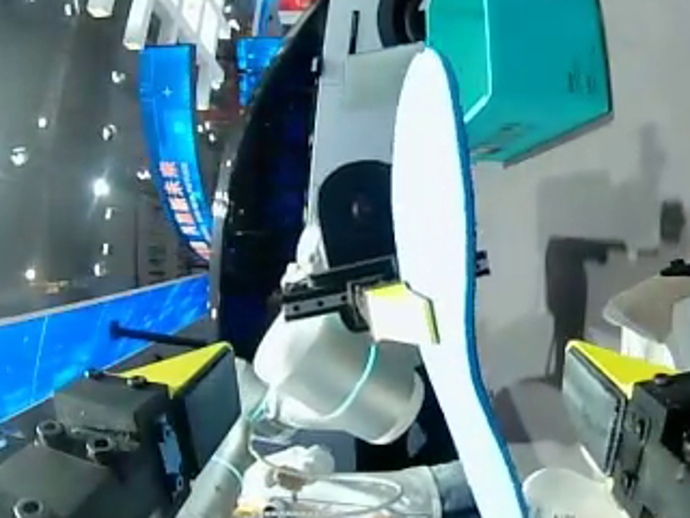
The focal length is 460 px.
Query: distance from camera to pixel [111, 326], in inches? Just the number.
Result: 237.0
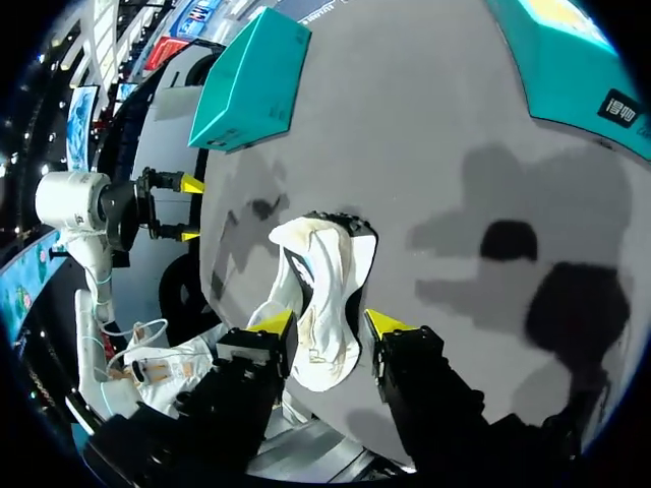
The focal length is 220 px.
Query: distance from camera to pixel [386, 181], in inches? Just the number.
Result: 10.2
